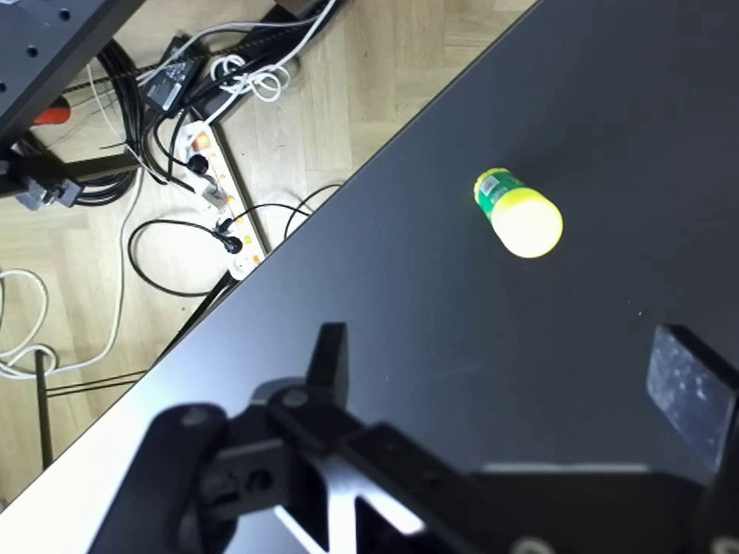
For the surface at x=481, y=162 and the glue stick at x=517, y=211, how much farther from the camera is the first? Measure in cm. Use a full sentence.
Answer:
The front-to-back separation from the glue stick at x=517, y=211 back to the surface at x=481, y=162 is 10.4 cm.
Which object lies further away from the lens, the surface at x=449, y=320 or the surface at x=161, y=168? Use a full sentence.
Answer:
For the surface at x=449, y=320 versus the surface at x=161, y=168, the deeper object is the surface at x=161, y=168.
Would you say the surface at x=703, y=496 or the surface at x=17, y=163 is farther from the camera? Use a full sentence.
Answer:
Of the surface at x=703, y=496 and the surface at x=17, y=163, the more distant from the viewpoint is the surface at x=17, y=163.
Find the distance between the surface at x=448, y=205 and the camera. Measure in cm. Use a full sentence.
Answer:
Along the camera's viewing axis, the surface at x=448, y=205 is 39.0 cm out.
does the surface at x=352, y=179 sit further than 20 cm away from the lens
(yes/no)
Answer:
Yes.
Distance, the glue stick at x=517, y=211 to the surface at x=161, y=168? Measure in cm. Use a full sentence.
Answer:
The straight-line distance between the glue stick at x=517, y=211 and the surface at x=161, y=168 is 100.2 cm.
